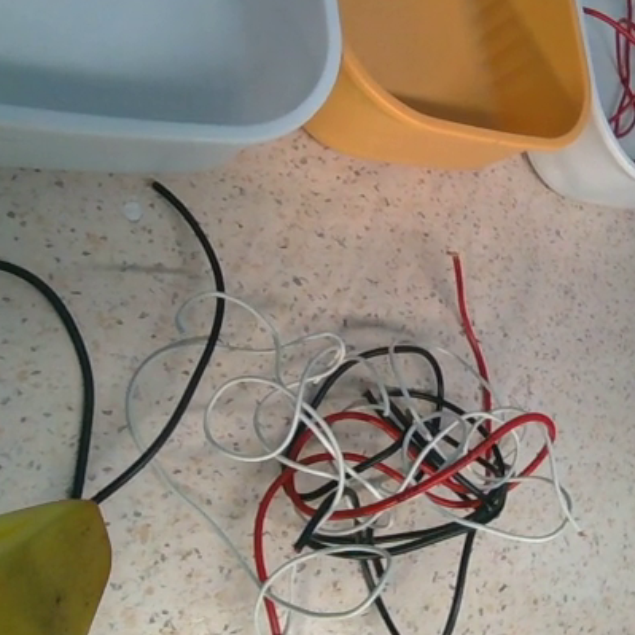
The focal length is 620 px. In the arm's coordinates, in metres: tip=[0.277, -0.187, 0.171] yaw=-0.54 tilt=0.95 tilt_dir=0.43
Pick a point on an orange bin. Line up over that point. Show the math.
Orange bin: at (451, 43)
Where the gripper would land: (128, 503)
Error right in the picture ≈ 0.143 m
Error up in the picture ≈ 0.251 m
Picture right, in the arm's axes = (cos(yaw), sin(yaw)) = (cos(-0.54), sin(-0.54)) = (0.858, -0.514)
Picture up, in the arm's axes = (-sin(yaw), cos(yaw)) = (0.514, 0.858)
Move = error right · picture right + error up · picture up = 0.143 · (0.858, -0.514) + 0.251 · (0.514, 0.858) = (0.252, 0.142) m
New position = tip + move = (0.277, -0.187) + (0.252, 0.142) = (0.529, -0.045) m
Length of the move = √(0.252² + 0.142²) = 0.289 m
Lined up to begin with (within 0.02 m)? 0.289 ≥ 0.02, so no
